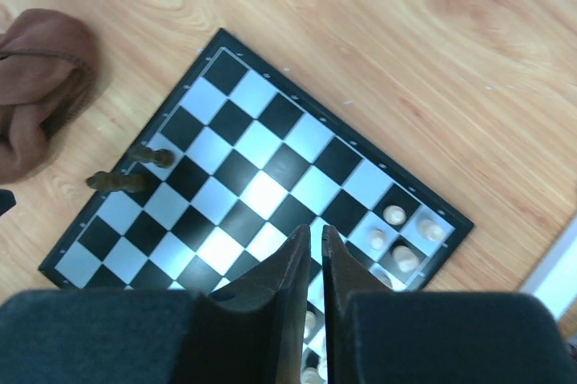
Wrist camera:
[request] Is my hand nearer to the board near column 276, row 170 or to the brown cloth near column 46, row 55? Reply in plain English.
[reply] Looks like the board.
[request] Would the gripper still be short of the dark pawn near column 161, row 156 after advancing 8 cm in the direction it points? (yes/no)
[reply] yes
[request] Would a move to the left bring the gripper in line with the dark pawn near column 161, row 156? (yes/no)
[reply] yes
